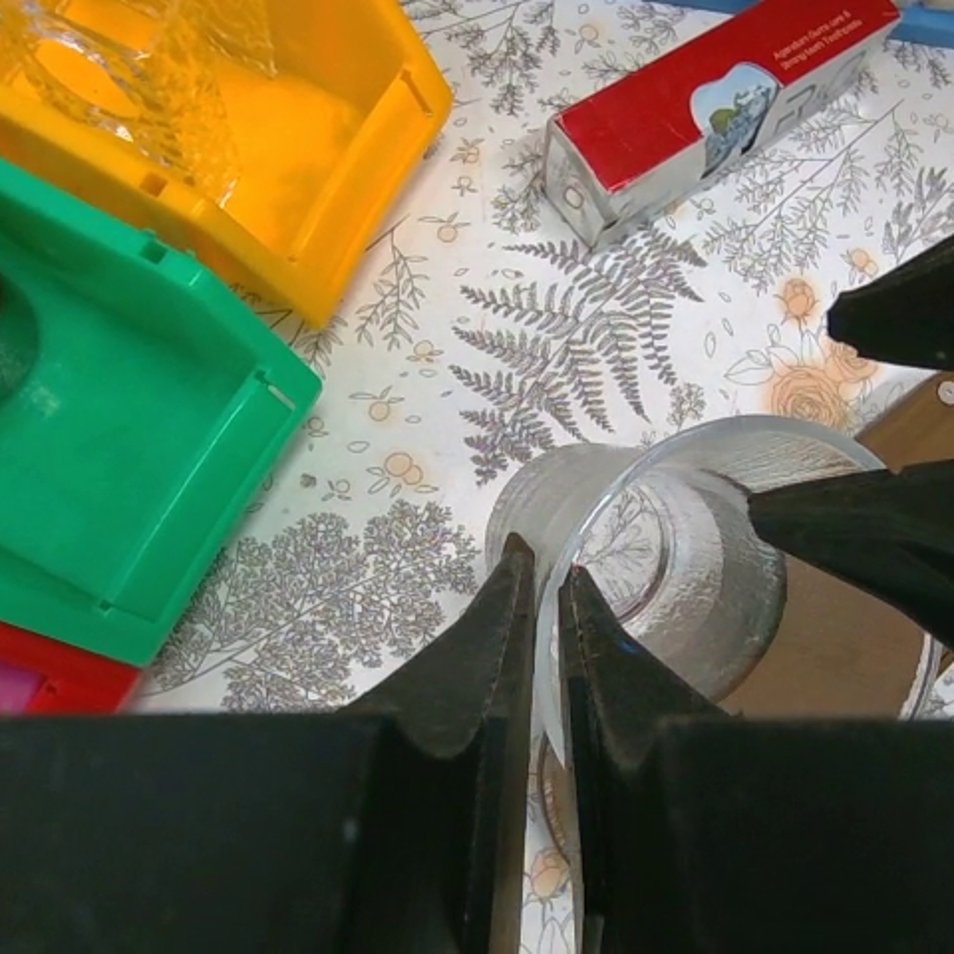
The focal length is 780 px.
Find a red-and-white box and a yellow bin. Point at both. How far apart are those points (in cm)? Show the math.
Red-and-white box: at (631, 150), depth: about 32.6 cm
Yellow bin: at (255, 130), depth: about 33.6 cm
Gap in the image plane: about 16.3 cm
Depth gap = 33.6 - 32.6 = 1.0 cm
Distance = sqrt(gap in the image plane^2 + depth gap^2) = sqrt(16.3^2 + 1.0^2) = 16.3 cm
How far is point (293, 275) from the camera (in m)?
0.28
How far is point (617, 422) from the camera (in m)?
0.35
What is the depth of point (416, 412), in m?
0.33
